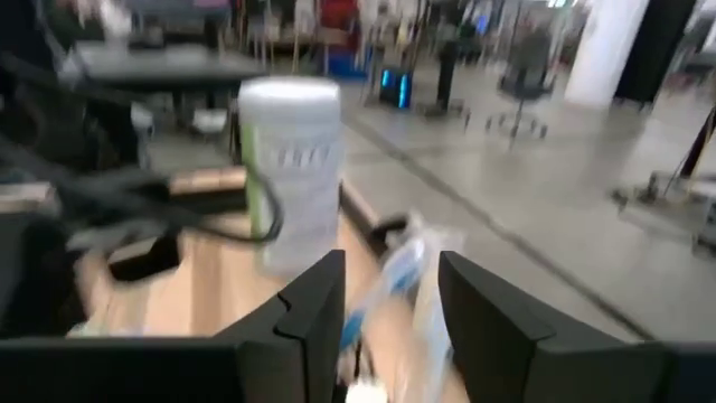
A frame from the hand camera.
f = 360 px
What's the camera's distance to the spot at (611, 175)?
A: 0.30 m B: 1.43 m C: 3.10 m D: 0.66 m
=> C
The spot at (219, 175) vs the spot at (636, 97): is the first one farther from the camera?
A: No B: Yes
=> A
From the camera's viewpoint, is the spot at (281, 137) closer in than the spot at (503, 146)?
A: No B: Yes
=> B
